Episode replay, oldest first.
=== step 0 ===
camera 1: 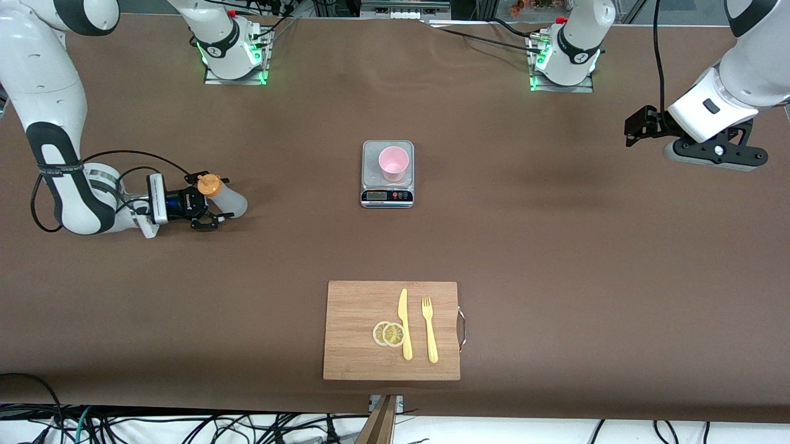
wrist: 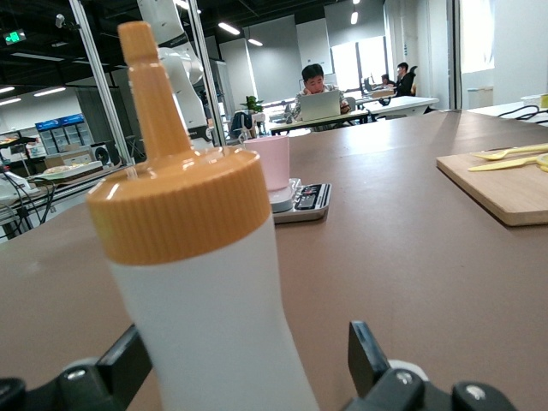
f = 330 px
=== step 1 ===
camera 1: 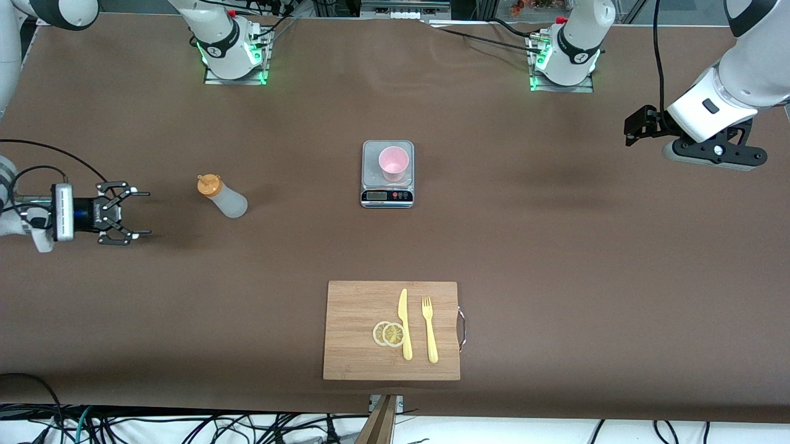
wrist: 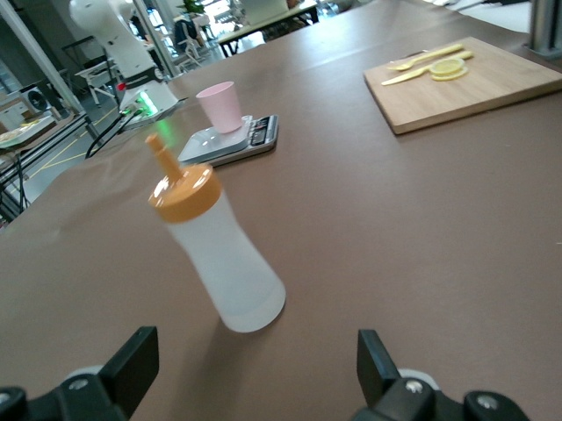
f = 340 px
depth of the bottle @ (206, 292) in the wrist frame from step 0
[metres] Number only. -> 0.090
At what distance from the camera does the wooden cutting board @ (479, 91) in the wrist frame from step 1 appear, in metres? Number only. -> 0.526
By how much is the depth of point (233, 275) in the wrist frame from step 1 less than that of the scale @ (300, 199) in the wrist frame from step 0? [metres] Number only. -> 0.244
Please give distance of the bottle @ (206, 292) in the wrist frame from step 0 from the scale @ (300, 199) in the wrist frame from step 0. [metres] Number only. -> 0.450
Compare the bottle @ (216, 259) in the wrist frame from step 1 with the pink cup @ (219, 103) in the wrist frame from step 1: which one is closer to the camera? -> bottle
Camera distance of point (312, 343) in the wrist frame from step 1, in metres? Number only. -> 0.293
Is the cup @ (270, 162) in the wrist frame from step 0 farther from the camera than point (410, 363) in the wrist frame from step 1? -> Yep.
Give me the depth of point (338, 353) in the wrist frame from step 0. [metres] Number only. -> 0.229
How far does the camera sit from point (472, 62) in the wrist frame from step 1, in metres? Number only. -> 0.622
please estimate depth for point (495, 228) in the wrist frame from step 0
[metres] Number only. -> 0.365
